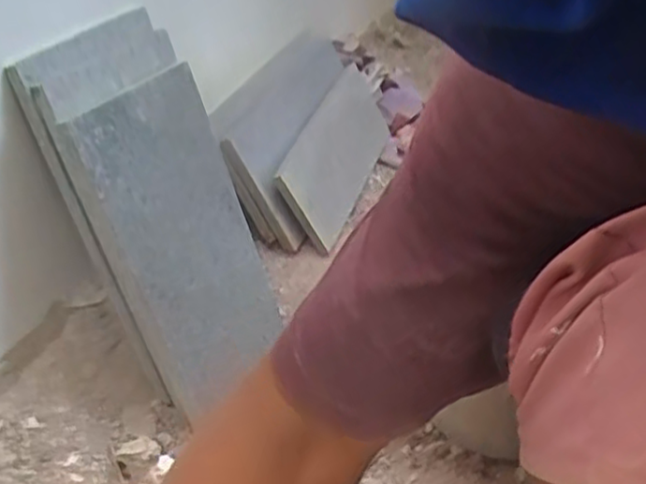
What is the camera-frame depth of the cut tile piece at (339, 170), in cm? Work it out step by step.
Opposite edges: (353, 64), (323, 254)
Real span across the view ≈ 24.6 cm
Span in the image = √((353 - 323)² + (254 - 64)²) = 192 px
Focal length ≈ 700 px
Distance from the camera = focal length · real span / span in the image = 700 · 24.6 / 192 = 89.7 cm
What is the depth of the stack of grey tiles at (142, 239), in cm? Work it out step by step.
Opposite edges: (78, 34), (239, 376)
Real span across the view ≈ 30.1 cm
Span in the image = √((239 - 78)² + (376 - 34)²) = 378 px
Distance from the camera = focal length · real span / span in the image = 700 · 30.1 / 378 = 55.7 cm
